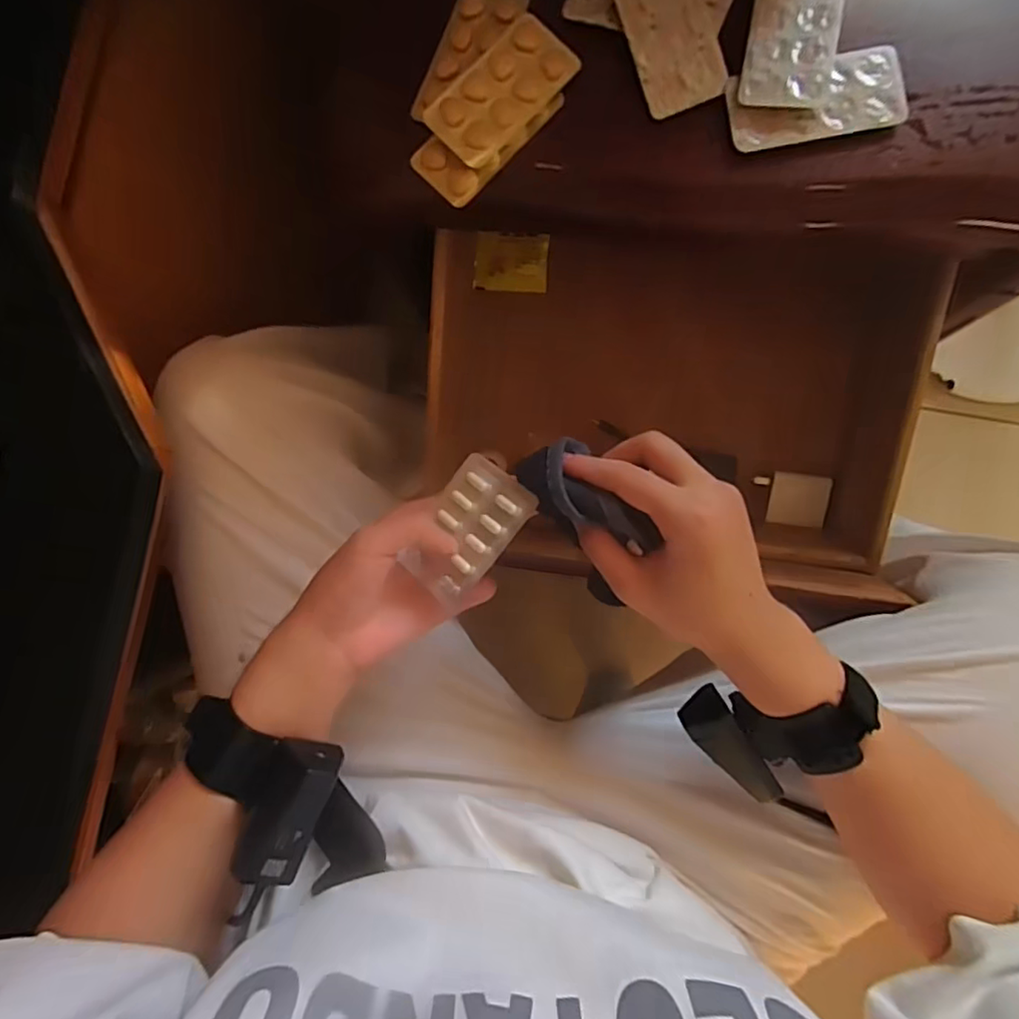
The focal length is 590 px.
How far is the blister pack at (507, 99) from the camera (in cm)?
34.9
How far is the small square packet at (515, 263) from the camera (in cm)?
56.3
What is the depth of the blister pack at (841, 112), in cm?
32.8
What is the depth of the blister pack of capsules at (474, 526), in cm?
33.9
